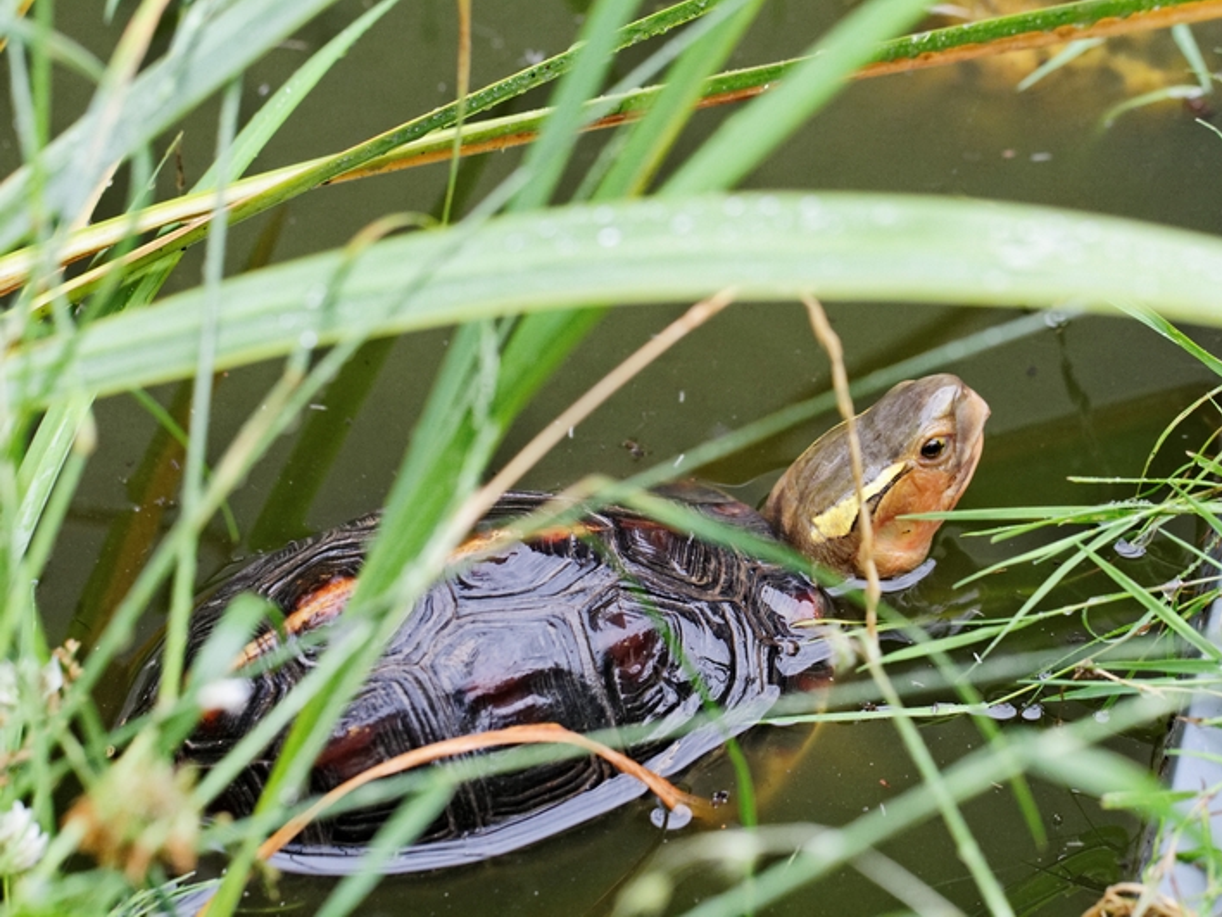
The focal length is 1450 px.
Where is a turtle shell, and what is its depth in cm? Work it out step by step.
Pixel: (527, 669)
Opposite edges: (123, 715), (822, 607)
Apparent size = √((822 - 123)² + (715 - 607)²) = 707 px
Real size ≈ 15.0 cm
Distance = focal length × real size / apparent size = 1450 × 15.0 / 707 = 30.8 cm
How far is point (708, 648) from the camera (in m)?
0.324
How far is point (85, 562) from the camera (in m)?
0.345
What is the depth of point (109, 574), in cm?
34.4
